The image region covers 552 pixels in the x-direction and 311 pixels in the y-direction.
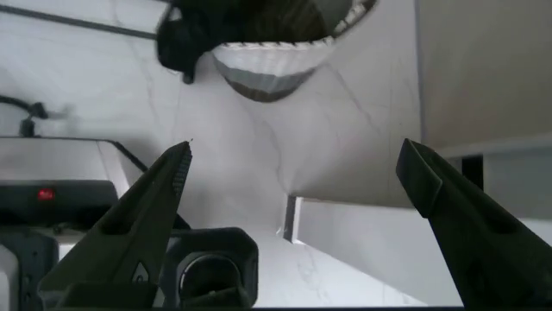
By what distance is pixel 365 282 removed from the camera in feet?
3.346

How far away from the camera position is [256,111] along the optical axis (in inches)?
38.75

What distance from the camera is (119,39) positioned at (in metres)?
0.892

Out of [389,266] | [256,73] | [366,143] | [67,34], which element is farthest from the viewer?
[366,143]

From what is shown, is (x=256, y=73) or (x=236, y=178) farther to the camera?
(x=236, y=178)

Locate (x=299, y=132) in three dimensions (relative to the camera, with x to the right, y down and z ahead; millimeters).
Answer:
(92, -86, 1019)

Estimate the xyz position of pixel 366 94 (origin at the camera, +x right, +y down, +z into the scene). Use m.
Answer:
(0.370, -0.246, 1.111)

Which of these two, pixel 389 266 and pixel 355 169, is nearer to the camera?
pixel 389 266

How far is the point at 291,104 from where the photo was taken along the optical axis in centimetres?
102.2

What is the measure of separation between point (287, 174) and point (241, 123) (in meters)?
0.243

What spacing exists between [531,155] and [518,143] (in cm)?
9.8

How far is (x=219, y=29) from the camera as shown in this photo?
50.5 centimetres

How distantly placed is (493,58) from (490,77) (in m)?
0.062

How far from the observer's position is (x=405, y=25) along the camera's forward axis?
1.210m

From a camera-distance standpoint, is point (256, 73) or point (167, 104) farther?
point (167, 104)

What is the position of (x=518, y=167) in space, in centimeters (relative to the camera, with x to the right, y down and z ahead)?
(80.8, 3.6, 90.8)

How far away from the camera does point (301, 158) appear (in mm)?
1009

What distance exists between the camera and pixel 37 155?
57.9cm

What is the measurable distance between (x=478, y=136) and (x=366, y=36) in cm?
56.7

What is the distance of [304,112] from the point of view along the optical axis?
1.031 meters

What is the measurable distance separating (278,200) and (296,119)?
299 mm

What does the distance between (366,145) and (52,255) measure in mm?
990

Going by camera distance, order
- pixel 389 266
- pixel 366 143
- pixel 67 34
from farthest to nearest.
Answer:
pixel 366 143
pixel 67 34
pixel 389 266
